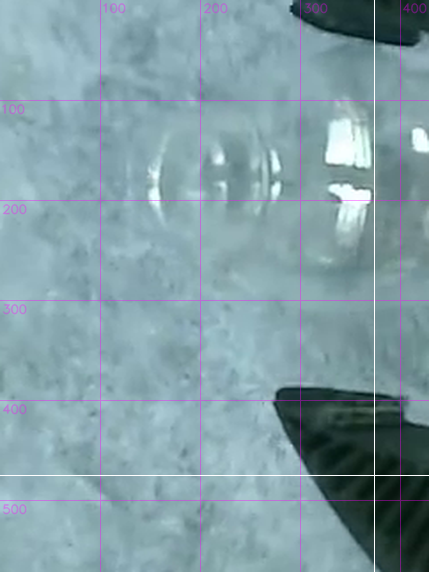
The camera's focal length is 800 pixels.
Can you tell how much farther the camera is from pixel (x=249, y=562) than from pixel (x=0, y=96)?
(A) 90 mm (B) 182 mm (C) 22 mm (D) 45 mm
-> C
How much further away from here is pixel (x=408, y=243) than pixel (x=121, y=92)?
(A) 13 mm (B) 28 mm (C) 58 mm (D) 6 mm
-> B
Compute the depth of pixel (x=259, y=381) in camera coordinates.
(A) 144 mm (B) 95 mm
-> A
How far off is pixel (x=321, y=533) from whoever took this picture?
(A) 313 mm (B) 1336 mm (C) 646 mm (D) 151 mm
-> D
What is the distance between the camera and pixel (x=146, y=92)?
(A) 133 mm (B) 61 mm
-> A
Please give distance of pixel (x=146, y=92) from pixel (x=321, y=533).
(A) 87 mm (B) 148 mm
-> A
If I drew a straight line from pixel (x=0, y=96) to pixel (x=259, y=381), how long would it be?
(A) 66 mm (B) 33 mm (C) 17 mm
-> A
